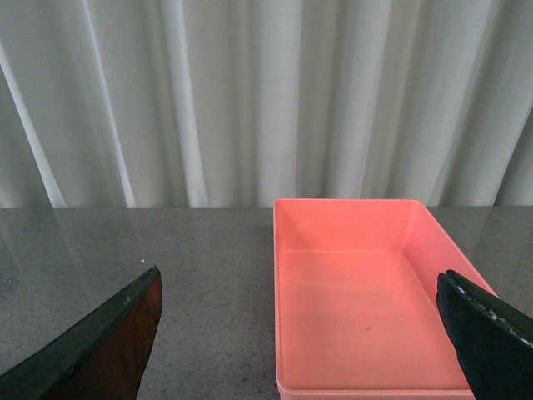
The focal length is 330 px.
remaining gripper advance to the pink bin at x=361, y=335, in cm?
Answer: About 21.2 cm
As viewed from the wrist camera, by how much is the pink bin above or below the gripper's line, in cm?
Answer: 29.5 cm down
Tell me if the pink bin is further right than the fingers.
Answer: Yes
